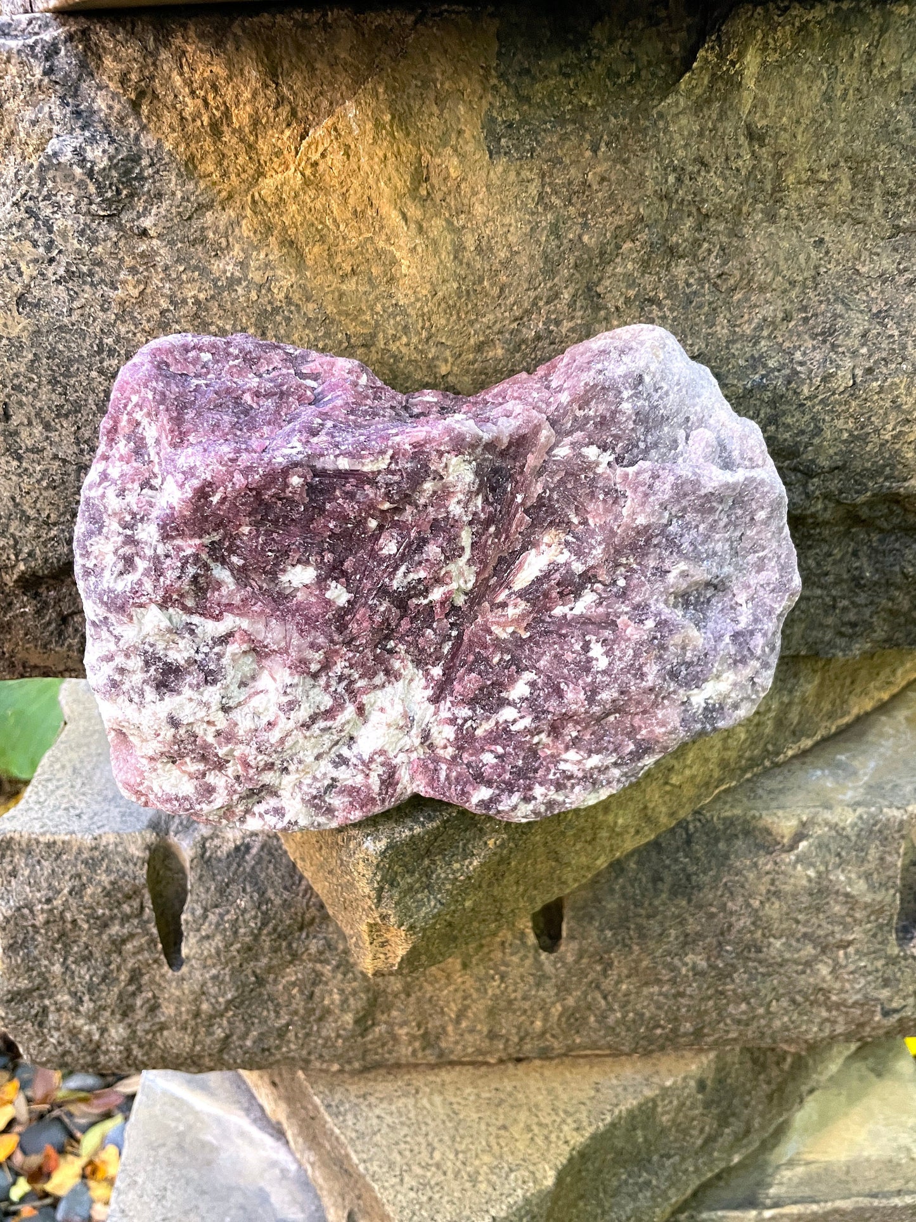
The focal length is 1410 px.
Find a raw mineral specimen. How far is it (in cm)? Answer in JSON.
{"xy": [421, 581], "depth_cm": 44.1}
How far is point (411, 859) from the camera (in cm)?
51.5
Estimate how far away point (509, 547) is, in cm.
44.9
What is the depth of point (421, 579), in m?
0.441
